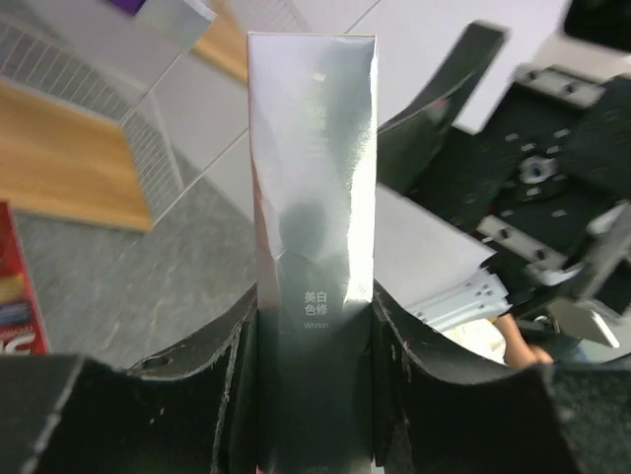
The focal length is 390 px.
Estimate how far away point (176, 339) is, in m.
0.455
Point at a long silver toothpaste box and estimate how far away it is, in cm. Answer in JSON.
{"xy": [312, 89], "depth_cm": 10.5}
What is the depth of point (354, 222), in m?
0.108
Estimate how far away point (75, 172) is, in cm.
46.1
